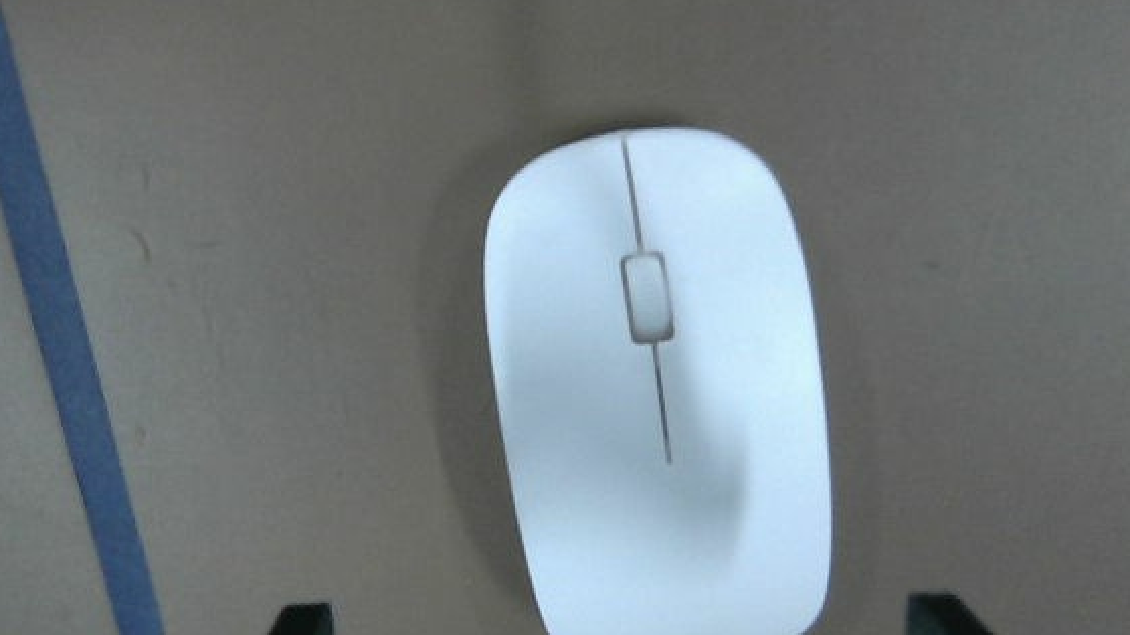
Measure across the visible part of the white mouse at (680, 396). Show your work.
Real span ≈ 5.7 cm
Endpoints: (501, 419), (819, 379)
Span in the image = √((819 − 501)² + (419 − 379)²) = 321 px
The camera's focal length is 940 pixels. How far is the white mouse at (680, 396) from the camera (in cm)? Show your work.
Depth = focal length × real span / span in the image = 940 × 5.7 / 321 = 16.7 cm
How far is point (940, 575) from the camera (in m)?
0.205
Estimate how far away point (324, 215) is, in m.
0.180
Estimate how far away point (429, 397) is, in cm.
19.2
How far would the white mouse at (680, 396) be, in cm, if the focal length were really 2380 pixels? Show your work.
Depth = focal length × real span / span in the image = 2380 × 5.7 / 321 = 42.3 cm
